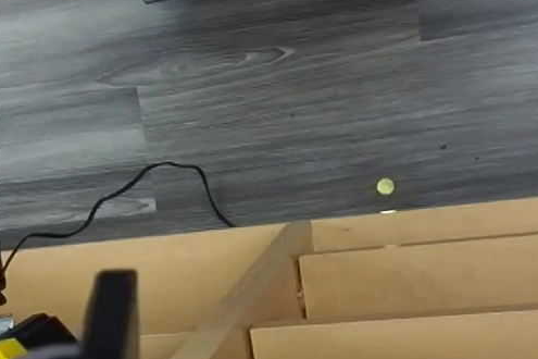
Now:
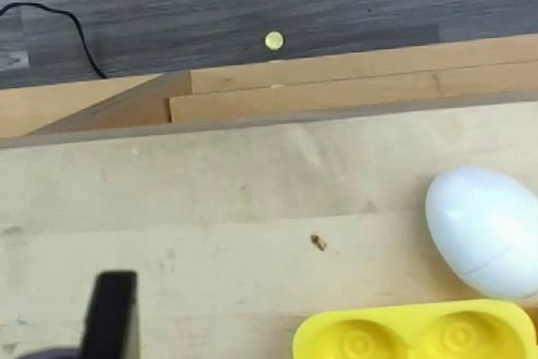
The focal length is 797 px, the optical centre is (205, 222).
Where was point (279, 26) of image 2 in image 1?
[390, 173]
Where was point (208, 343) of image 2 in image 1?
out of view
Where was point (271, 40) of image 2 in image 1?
[382, 186]
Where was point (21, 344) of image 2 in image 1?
out of view
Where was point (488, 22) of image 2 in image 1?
out of view
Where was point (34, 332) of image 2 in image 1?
out of view
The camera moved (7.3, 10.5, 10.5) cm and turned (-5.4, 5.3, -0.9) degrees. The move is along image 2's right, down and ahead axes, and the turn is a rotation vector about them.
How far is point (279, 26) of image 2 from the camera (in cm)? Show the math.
Match in image 1: (390, 173)
Lens distortion: small
Corrected for the turn = (390, 173) rotated by (5.4, -5.3, 0.9) degrees = (316, 101)
Disparity in y = 101 − 26 = 75 px
Pixels from centre = 101 − 222 = -121 px
Depth = (focal length × move down − pixels from centre × move ahead) ÷ disparity = (797 × 10.5 − (-121) × 10.5) ÷ 75 = (8368.5 − (-1270.5)) ÷ 75 = 9639 ÷ 75 = 128.5 cm
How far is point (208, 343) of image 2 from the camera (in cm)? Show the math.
Match in image 1: out of view, so can't triangulate
Depth by eye ≈ 39.4 cm
